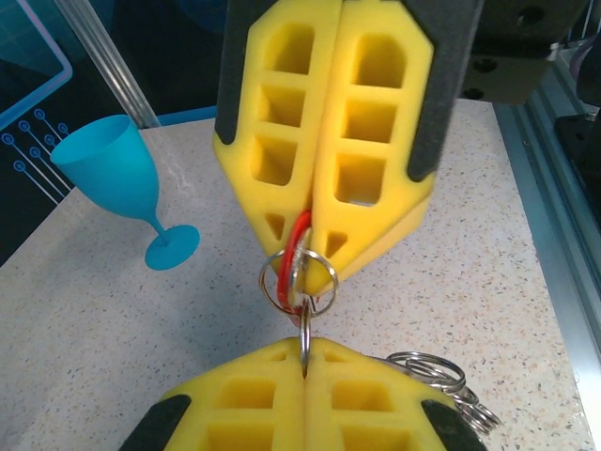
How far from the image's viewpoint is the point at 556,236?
0.346 meters

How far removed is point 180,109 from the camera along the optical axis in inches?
31.54

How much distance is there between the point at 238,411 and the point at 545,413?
0.270 metres

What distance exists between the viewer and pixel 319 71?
76 millimetres

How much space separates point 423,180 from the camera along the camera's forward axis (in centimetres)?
7.2

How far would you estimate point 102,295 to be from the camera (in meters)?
0.442

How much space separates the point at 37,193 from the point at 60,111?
6.18 inches

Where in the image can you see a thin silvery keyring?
[305,329]

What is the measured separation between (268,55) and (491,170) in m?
0.404

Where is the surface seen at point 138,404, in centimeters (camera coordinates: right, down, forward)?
(-14.6, 16.2, 32.7)

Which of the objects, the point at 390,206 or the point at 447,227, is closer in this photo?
the point at 390,206

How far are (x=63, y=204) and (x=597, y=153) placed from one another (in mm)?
757

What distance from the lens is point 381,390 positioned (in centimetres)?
7.0

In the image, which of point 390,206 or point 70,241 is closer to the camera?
point 390,206

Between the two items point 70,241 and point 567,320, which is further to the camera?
point 70,241

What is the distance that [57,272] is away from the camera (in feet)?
1.641

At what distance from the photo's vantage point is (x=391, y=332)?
31.3 cm

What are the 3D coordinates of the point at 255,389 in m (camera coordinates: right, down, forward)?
(-0.009, 0.033, 0.072)
